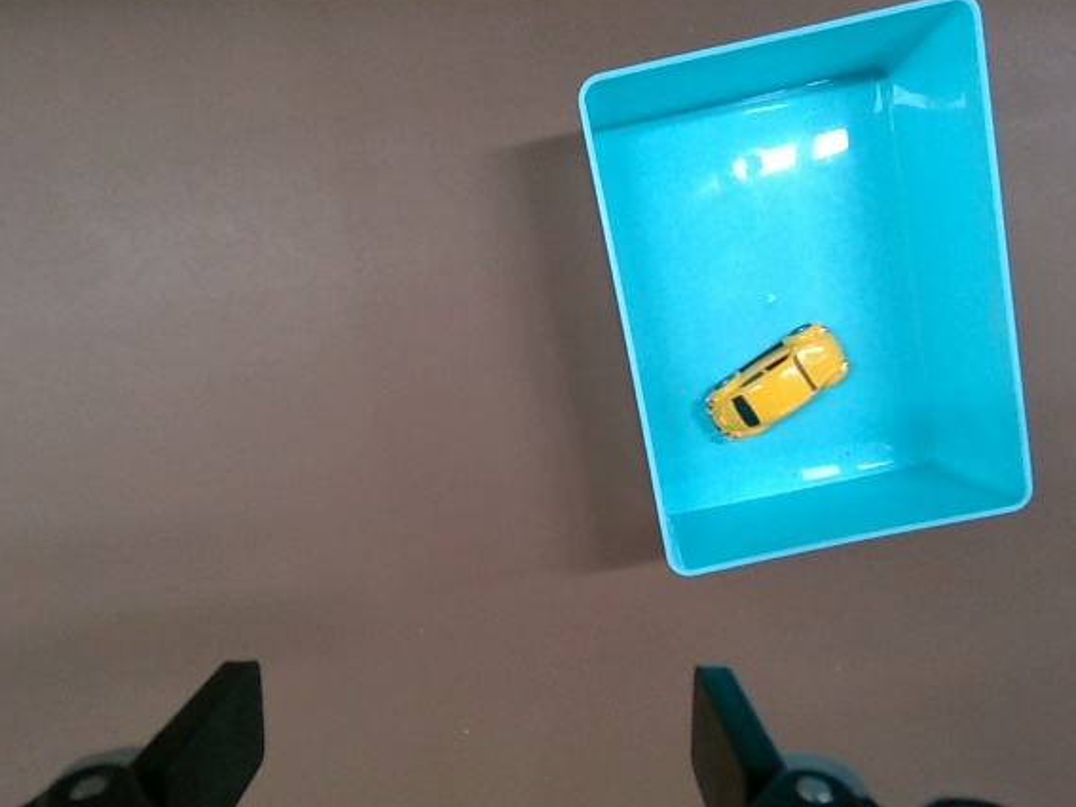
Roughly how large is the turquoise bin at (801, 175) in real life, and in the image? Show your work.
Real span ~ 32.9 cm
Edge pixels: (775, 34), (872, 536)
Span in the image = sqrt((872 - 775)**2 + (536 - 34)**2) = 511 px
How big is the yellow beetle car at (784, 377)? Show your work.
Real span ~ 10.5 cm
Edge pixels: (716, 423), (838, 341)
Span in the image = sqrt((838 - 716)**2 + (423 - 341)**2) = 147 px
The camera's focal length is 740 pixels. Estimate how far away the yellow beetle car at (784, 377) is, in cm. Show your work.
Distance from the camera = focal length * real span / span in the image = 740 * 10.5 / 147 = 52.9 cm
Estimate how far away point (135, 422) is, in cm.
58.2
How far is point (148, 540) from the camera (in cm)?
59.7
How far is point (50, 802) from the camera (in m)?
0.102
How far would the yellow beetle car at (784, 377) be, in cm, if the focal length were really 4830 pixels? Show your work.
Distance from the camera = focal length * real span / span in the image = 4830 * 10.5 / 147 = 345.0 cm
